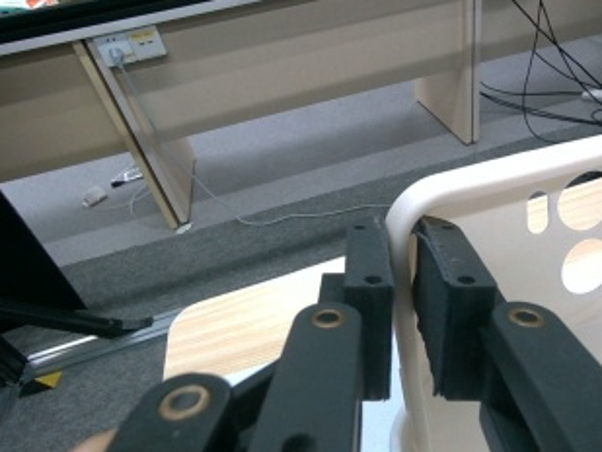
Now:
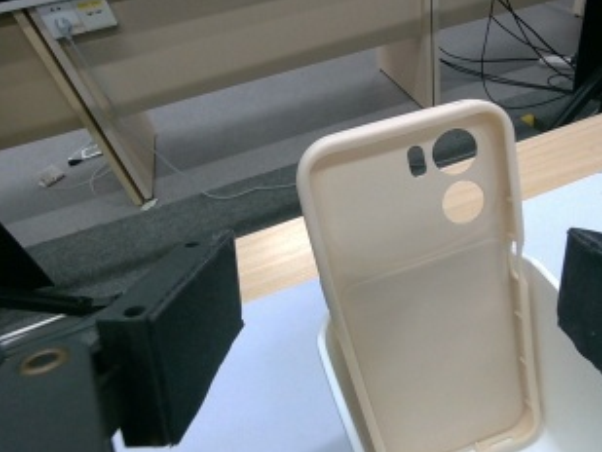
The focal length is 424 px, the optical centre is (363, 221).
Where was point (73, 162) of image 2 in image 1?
[115, 184]
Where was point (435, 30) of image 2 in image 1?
[476, 63]
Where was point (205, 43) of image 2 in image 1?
[248, 73]
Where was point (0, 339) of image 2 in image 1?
[33, 357]
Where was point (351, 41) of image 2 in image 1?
[391, 73]
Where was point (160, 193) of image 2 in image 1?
[196, 217]
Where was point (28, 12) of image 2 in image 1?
[85, 42]
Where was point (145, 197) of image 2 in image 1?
[180, 221]
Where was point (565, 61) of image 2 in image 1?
out of view
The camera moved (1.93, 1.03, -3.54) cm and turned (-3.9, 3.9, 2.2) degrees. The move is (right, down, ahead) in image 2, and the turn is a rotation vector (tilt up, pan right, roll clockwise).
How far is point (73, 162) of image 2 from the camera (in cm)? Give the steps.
In image 1: (115, 184)
Lens distortion: small
Corrected for the turn = (115, 184) rotated by (3.9, -3.9, -2.2) degrees = (71, 163)
Parallax in x = 71 - 73 = -2 px, too small to triangulate
Depth ≈ 182.3 cm
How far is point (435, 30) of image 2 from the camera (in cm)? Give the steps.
In image 1: (476, 63)
Lens distortion: small
Corrected for the turn = (476, 63) rotated by (3.9, -3.9, -2.2) degrees = (442, 28)
Parallax in x = 442 - 435 = 7 px, too small to triangulate
Depth ≈ 157.6 cm
